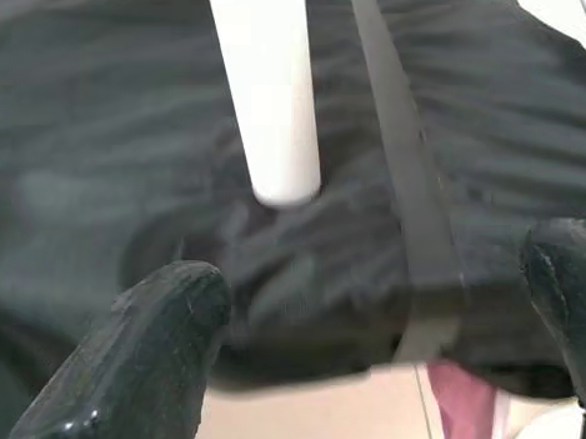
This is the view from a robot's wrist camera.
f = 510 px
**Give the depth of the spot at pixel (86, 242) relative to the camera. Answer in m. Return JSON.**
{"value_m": 0.152}

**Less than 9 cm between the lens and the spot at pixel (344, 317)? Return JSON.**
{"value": false}

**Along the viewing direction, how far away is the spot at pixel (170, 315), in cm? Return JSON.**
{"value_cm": 8.0}

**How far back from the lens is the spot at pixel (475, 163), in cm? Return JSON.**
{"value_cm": 16.1}

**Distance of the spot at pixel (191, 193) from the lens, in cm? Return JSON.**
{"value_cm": 17.0}

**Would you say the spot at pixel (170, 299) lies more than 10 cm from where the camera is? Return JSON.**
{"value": false}

